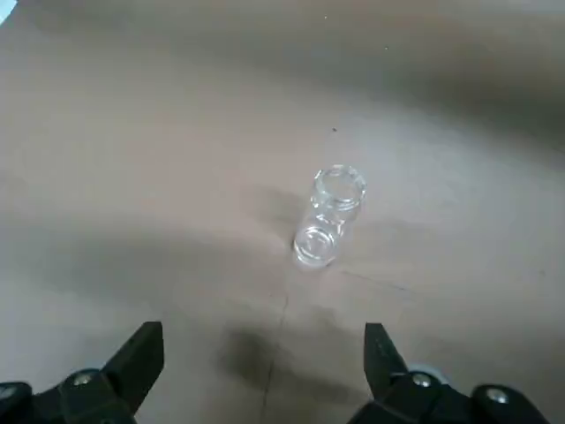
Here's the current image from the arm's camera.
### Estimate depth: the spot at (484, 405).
8.6 centimetres

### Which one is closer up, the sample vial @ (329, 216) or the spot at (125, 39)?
the sample vial @ (329, 216)

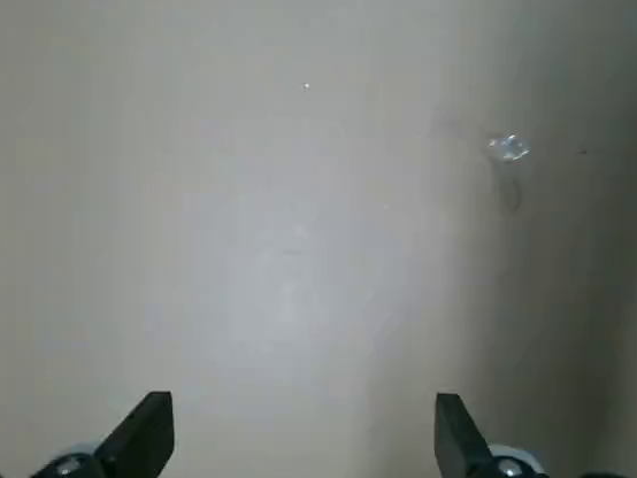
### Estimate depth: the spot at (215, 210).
59.2 centimetres

